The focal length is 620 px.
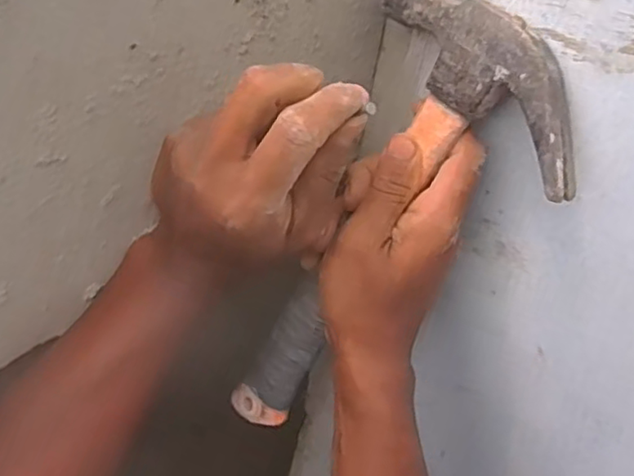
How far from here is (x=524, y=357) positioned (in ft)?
1.354

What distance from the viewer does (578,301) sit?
36.1 centimetres

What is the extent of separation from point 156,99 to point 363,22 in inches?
5.47

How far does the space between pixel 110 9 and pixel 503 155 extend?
0.222m

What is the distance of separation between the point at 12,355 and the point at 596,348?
1.049ft

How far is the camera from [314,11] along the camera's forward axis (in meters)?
0.313

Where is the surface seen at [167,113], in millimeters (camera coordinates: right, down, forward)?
(-72, -60, 287)

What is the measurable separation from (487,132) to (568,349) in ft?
0.460

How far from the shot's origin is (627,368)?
357 millimetres

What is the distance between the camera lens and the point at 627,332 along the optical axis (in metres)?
0.346

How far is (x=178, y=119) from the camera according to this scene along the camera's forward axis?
0.294 metres

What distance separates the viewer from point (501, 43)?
28.6cm

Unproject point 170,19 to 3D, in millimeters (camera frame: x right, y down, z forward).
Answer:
(-63, -94, 255)

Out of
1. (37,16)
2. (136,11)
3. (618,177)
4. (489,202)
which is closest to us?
(37,16)

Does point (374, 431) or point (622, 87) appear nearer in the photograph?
point (622, 87)

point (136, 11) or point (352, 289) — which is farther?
point (352, 289)

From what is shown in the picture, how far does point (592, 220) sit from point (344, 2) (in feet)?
0.564

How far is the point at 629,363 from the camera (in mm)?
354

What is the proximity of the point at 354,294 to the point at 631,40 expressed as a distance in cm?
16.9

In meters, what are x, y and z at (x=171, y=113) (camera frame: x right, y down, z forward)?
(-0.070, -0.060, 0.289)

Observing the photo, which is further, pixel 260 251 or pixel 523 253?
pixel 523 253

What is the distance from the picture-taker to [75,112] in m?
0.250

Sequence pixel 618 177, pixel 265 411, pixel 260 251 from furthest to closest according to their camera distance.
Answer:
pixel 265 411 > pixel 618 177 > pixel 260 251
